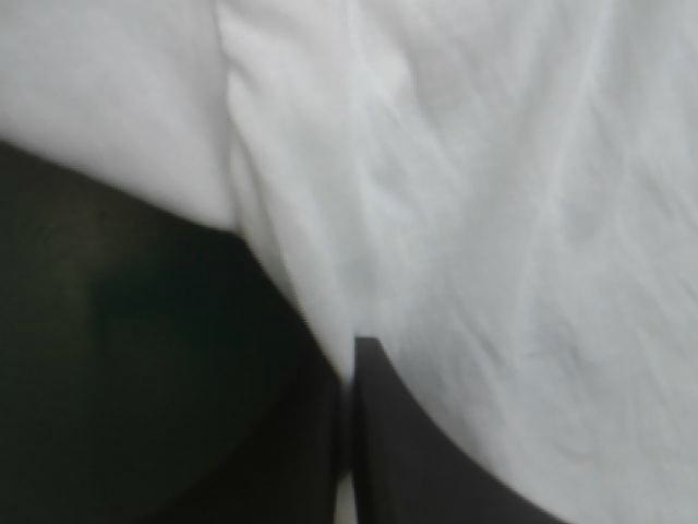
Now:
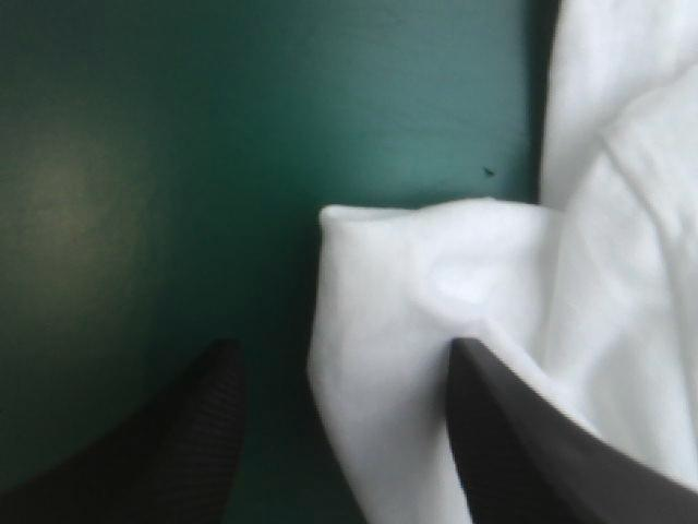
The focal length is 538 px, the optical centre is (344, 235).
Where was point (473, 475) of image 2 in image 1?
on the gripper
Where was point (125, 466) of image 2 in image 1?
on the gripper
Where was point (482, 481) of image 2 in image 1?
on the gripper
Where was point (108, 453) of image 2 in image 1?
on the gripper
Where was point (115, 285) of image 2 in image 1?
out of view
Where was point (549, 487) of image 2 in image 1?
on the gripper
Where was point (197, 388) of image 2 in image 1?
on the gripper
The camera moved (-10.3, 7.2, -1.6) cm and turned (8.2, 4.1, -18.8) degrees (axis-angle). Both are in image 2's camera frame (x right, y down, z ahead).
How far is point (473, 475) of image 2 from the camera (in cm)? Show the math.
In image 1: it moves with the camera, so can't triangulate
Estimated depth: about 10.1 cm
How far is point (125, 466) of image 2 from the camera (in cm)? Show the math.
In image 1: it moves with the camera, so can't triangulate
Estimated depth: about 7.0 cm
